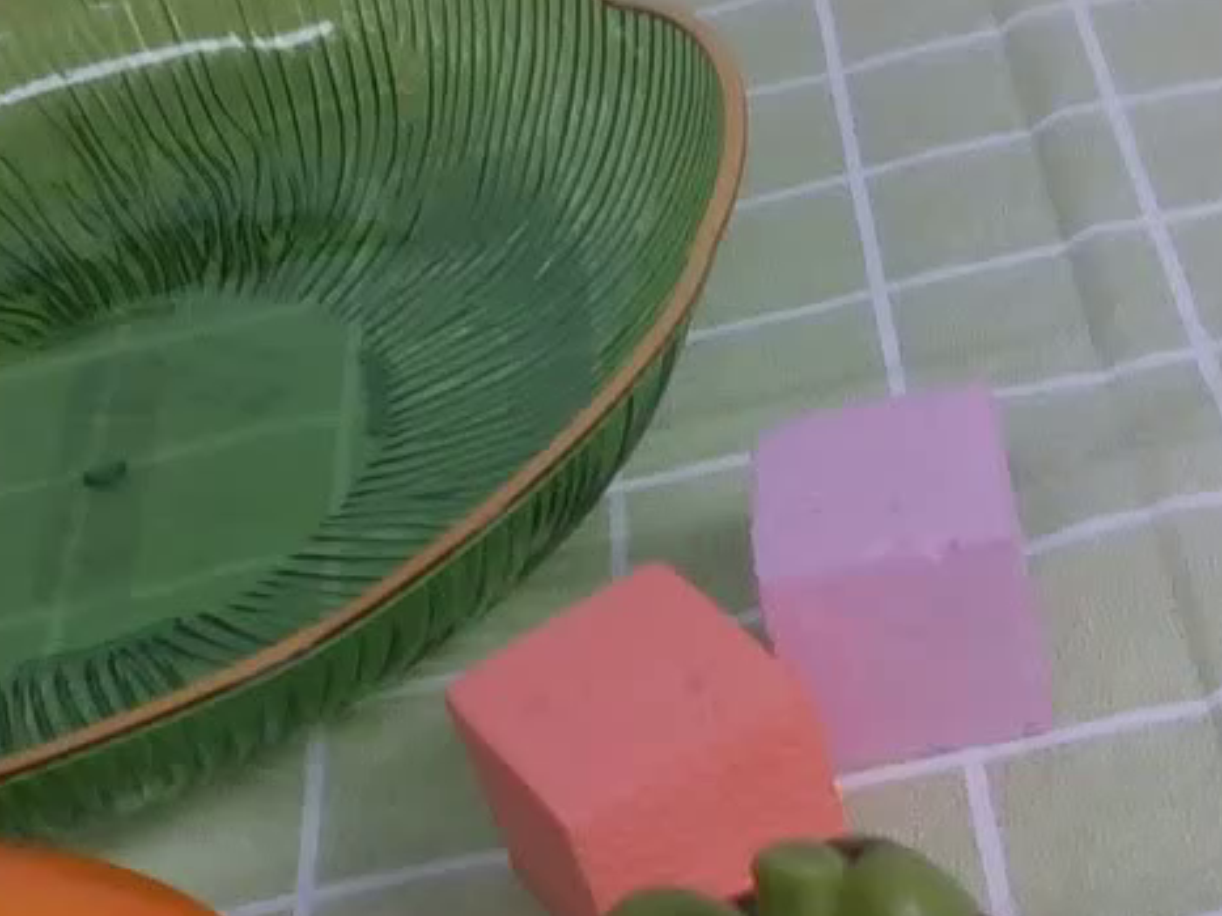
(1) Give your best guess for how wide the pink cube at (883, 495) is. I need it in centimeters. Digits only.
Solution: 3.4
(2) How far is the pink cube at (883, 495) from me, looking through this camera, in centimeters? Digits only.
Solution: 31.5
